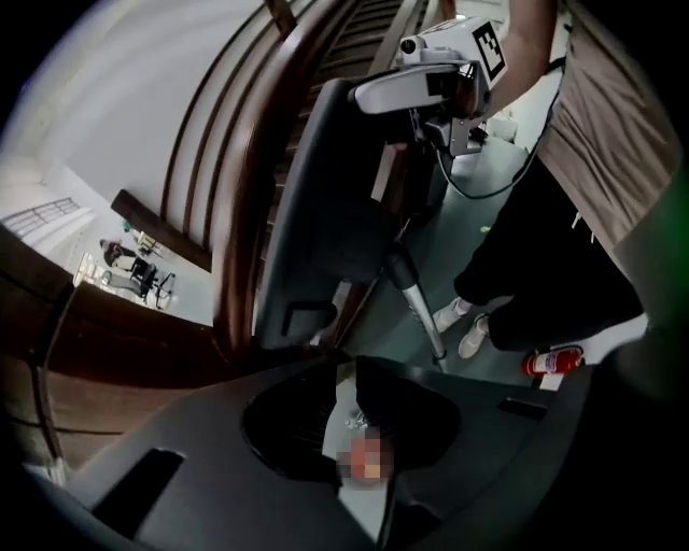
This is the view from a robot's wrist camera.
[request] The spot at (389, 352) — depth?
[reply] 98.6 cm, roughly.
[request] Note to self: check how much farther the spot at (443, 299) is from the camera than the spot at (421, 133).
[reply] By about 87.0 cm.
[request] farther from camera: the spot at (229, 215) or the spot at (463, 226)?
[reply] I think the spot at (463, 226).
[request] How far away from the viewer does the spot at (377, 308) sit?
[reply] 110.9 cm, roughly.
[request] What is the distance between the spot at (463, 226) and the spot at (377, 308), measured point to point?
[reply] Around 100.6 cm, point to point.
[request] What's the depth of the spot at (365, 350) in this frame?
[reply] About 102.9 cm from the camera.
